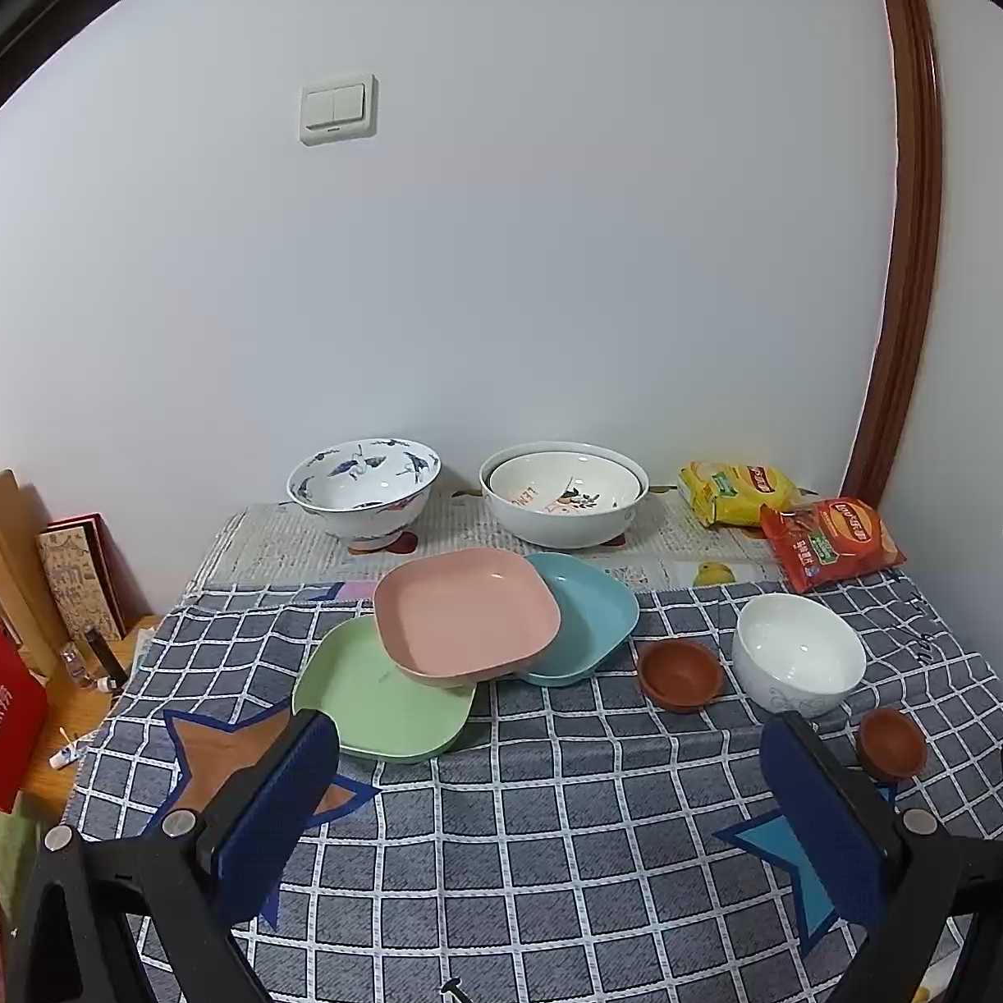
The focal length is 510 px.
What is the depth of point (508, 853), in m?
0.292
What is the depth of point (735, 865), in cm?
28.3
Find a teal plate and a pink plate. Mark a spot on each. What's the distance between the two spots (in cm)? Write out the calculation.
Teal plate: pixel (597, 609), depth ≈ 48.1 cm
Pink plate: pixel (460, 616), depth ≈ 42.7 cm
Offset in the image plane ≈ 12.2 cm
Depth offset = 48.1 - 42.7 = 5.4 cm
Straight-line distance = √(offset in the image plane² + depth offset²) = √(12.2² + 5.4²) = 13.3 cm
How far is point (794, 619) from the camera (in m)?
0.431
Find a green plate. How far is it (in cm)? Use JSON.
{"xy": [387, 716], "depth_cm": 37.3}
